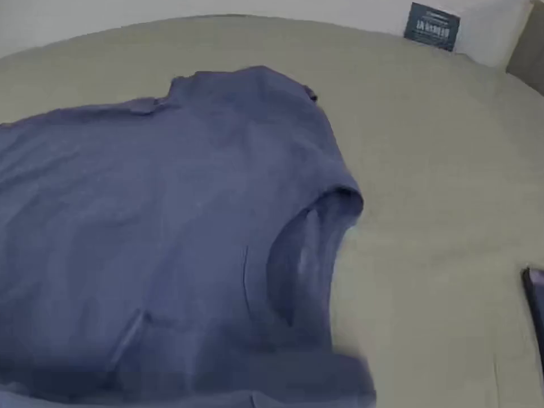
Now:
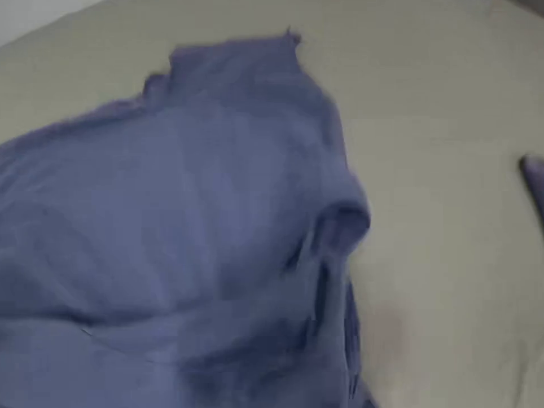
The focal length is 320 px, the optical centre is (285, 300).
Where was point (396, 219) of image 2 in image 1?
[401, 343]
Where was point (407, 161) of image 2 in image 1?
[415, 275]
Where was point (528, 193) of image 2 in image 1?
[527, 306]
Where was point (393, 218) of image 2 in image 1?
[398, 342]
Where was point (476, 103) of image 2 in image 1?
[484, 202]
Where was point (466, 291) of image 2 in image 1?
out of view
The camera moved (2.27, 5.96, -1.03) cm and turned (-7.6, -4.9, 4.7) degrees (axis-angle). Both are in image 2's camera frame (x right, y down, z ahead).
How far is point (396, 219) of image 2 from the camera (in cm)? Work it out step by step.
In image 1: (401, 343)
Lens distortion: too large to triangulate
Depth ≈ 24.5 cm
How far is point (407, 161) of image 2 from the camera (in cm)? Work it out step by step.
In image 1: (415, 275)
Lens distortion: too large to triangulate
Depth ≈ 26.4 cm
